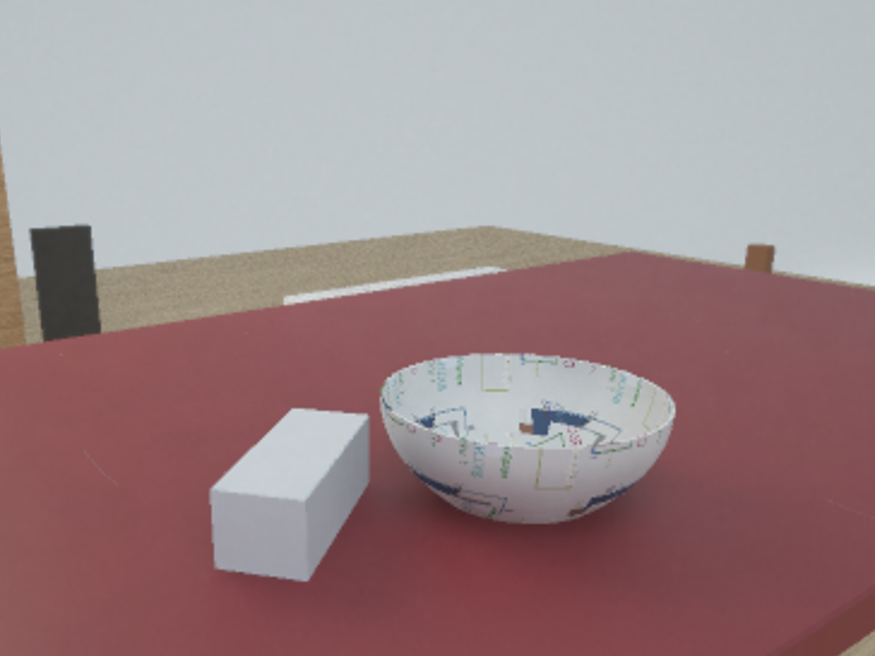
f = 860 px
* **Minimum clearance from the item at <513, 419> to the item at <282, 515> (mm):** 8 millimetres
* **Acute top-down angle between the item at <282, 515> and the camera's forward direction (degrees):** 10 deg
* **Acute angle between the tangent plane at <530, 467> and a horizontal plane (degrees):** 79 deg
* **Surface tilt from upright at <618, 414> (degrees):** 26 deg
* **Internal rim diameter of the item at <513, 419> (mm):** 168 millimetres
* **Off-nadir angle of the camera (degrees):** 76 deg
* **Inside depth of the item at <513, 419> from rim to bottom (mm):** 57 millimetres
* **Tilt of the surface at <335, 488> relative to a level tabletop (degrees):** 90 deg
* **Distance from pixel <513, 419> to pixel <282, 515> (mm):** 229 millimetres
